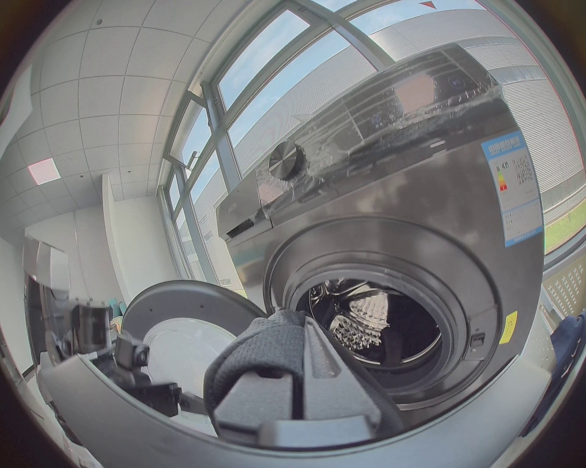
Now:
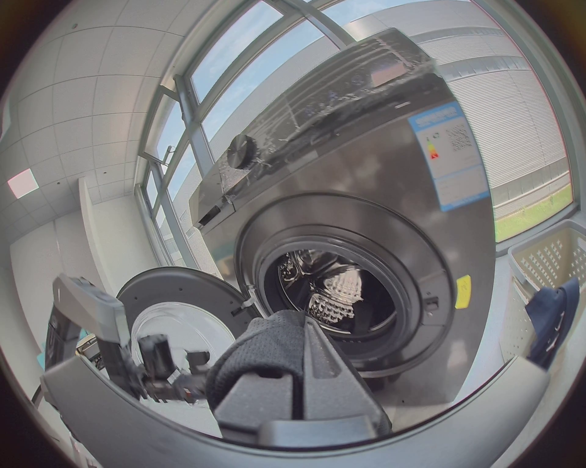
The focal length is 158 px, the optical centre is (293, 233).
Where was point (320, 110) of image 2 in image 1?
[390, 122]
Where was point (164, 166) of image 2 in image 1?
[188, 171]
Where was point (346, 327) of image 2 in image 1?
[375, 357]
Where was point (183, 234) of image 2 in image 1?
[202, 237]
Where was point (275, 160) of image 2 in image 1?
[330, 174]
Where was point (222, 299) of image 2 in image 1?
[245, 320]
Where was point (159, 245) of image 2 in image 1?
[177, 246]
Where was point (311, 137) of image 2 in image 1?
[377, 153]
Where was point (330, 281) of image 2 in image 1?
[356, 304]
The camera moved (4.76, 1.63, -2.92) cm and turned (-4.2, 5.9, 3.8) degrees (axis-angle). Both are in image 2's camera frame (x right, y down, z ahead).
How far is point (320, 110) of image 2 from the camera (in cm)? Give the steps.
In image 1: (390, 122)
Lens distortion: too large to triangulate
Depth ~ 15.9 cm
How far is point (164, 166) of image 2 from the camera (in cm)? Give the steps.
In image 1: (188, 171)
Lens distortion: too large to triangulate
Depth ~ 195.5 cm
